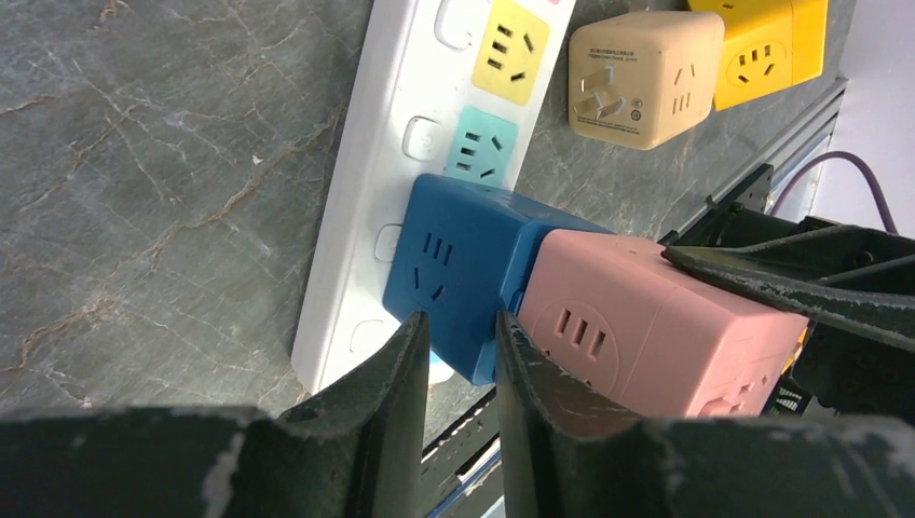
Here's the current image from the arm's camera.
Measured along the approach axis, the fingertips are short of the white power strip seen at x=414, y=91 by seven centimetres.
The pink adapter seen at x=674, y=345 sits seven centimetres from the gripper's fingertips.
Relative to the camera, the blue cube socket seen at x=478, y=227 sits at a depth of fifteen centimetres.
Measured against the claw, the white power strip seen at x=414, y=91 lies left.
